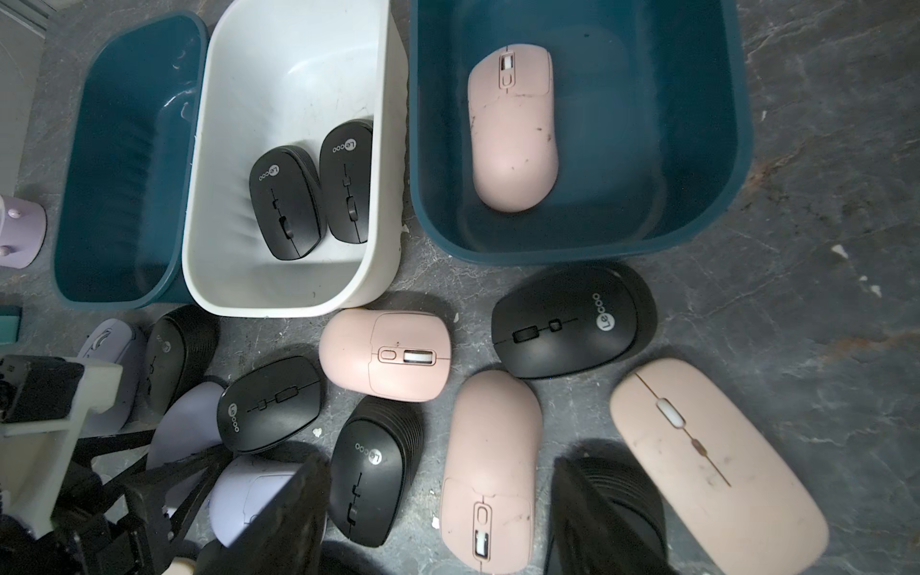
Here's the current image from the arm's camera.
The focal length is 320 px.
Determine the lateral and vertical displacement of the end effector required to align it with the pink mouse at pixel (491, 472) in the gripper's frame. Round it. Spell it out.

Right: three centimetres, then down: eight centimetres

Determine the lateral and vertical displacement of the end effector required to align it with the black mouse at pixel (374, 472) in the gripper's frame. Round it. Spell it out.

Left: five centimetres, then down: eleven centimetres

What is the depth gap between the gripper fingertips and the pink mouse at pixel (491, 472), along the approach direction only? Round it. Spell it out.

Six centimetres

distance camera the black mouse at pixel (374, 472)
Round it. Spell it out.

Twenty-one centimetres

